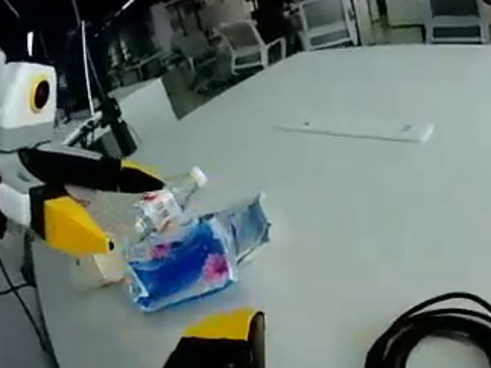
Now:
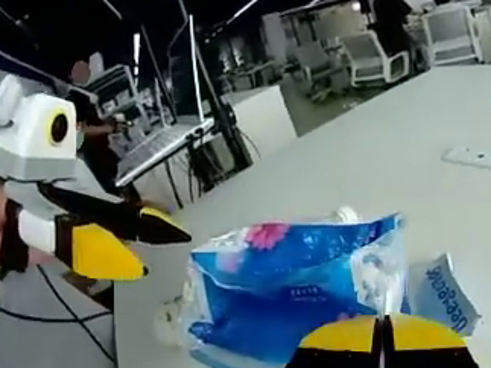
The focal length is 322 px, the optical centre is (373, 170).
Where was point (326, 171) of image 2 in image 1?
[191, 148]
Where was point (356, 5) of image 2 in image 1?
out of view
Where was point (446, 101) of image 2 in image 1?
[296, 82]
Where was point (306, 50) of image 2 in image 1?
[190, 41]
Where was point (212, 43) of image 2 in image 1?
[100, 37]
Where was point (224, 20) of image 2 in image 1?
[113, 12]
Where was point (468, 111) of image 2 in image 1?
[311, 89]
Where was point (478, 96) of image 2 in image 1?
[323, 76]
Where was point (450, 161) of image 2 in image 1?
[285, 130]
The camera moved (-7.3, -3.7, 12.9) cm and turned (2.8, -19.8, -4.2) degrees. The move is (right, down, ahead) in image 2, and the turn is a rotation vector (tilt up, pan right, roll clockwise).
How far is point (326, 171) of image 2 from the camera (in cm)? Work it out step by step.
In image 1: (191, 148)
Lens distortion: too large to triangulate
Depth by eye ≈ 60.2 cm
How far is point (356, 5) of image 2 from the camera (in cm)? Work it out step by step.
In image 1: out of view, so can't triangulate
Depth by eye ≈ 523.6 cm
